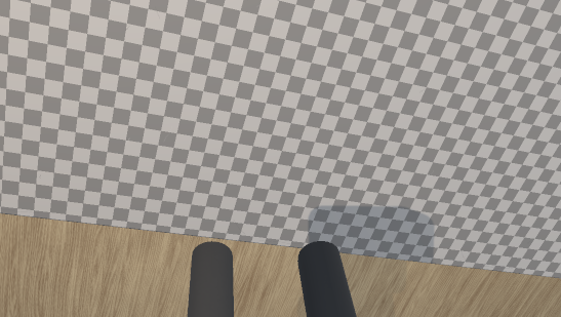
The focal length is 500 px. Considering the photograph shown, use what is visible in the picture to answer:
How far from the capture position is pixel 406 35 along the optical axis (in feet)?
0.967

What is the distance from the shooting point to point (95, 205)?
0.972 ft

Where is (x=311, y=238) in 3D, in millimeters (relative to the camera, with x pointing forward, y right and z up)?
(349, 21, -56)

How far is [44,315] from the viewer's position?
116.3 cm

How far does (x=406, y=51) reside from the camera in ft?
0.983

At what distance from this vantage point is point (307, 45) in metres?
0.283

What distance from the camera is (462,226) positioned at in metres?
0.377

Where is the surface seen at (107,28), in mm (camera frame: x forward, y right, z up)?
(250, -90, 67)

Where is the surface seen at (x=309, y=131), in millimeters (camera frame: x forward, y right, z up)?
(309, 17, 16)

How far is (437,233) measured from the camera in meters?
0.375

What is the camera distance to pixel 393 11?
0.939 ft

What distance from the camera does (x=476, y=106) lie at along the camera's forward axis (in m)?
0.330
